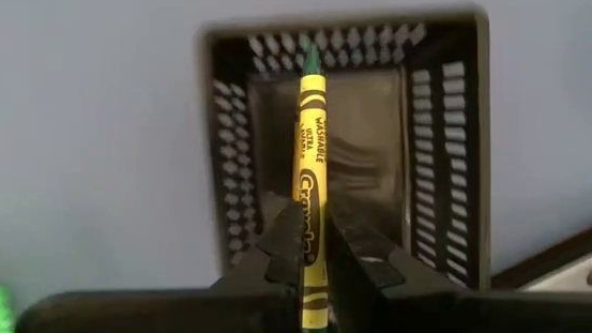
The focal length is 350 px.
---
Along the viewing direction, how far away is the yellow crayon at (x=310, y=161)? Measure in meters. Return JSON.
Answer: {"result_m": 0.106}
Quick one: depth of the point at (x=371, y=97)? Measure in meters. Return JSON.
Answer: {"result_m": 0.186}
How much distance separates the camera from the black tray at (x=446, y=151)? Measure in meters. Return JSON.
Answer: {"result_m": 0.163}
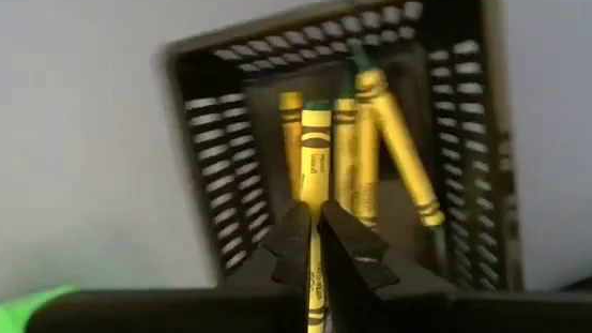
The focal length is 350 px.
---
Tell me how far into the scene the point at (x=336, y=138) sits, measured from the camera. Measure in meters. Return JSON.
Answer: {"result_m": 0.157}
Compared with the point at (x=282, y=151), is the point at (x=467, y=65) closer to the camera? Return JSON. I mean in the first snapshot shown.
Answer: {"result": true}
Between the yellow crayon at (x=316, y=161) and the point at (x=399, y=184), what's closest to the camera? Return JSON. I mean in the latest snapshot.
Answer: {"result": "yellow crayon at (x=316, y=161)"}
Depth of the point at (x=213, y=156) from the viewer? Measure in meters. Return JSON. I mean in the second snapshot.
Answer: {"result_m": 0.147}
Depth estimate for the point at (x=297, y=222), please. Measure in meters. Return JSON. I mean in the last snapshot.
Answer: {"result_m": 0.087}
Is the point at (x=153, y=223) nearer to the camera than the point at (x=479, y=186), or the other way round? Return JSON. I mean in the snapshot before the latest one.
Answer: {"result": "point at (x=479, y=186)"}
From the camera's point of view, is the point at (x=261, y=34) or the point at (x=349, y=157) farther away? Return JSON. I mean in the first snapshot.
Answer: {"result": "point at (x=349, y=157)"}
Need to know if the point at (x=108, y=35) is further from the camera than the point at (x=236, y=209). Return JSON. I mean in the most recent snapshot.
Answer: {"result": true}
